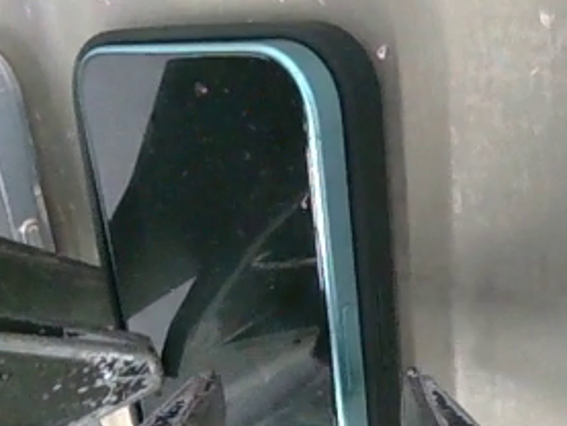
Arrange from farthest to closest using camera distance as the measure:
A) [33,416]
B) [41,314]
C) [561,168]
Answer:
1. [41,314]
2. [33,416]
3. [561,168]

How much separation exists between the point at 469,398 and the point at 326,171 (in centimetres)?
5.5

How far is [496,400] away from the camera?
0.151 m

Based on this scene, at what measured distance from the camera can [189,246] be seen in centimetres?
16.8

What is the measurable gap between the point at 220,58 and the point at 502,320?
0.070m

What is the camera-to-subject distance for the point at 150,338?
0.609ft

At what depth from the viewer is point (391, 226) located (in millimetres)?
154

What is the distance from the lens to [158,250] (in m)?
0.175

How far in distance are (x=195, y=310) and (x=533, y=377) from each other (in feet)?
0.235

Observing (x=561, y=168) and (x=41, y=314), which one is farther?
(x=41, y=314)

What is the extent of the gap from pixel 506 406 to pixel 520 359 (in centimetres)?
1.1

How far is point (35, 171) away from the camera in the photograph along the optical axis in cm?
21.3

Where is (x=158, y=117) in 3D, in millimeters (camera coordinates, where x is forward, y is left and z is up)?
(163, 24, 19)

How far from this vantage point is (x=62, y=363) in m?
0.168

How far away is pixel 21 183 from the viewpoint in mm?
210

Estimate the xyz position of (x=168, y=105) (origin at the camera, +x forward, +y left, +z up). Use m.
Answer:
(0.160, 0.022, 0.021)

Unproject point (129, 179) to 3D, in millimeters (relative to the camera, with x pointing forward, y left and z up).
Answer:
(175, 33, 7)

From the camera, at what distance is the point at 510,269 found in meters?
0.142

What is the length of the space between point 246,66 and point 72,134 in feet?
0.250

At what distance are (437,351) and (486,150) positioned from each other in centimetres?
4.2

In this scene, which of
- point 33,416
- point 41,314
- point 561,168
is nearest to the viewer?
point 561,168

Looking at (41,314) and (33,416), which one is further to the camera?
(41,314)

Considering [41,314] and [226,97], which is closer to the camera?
[226,97]
